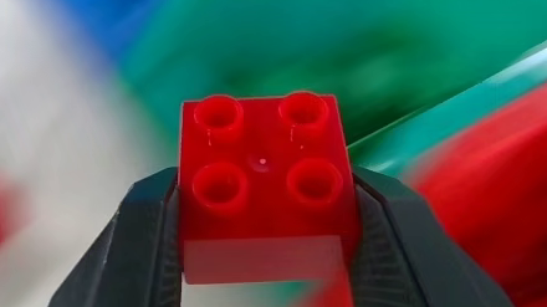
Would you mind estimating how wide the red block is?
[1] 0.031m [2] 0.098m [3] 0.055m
[1]
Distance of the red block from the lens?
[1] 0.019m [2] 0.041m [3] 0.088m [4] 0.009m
[3]
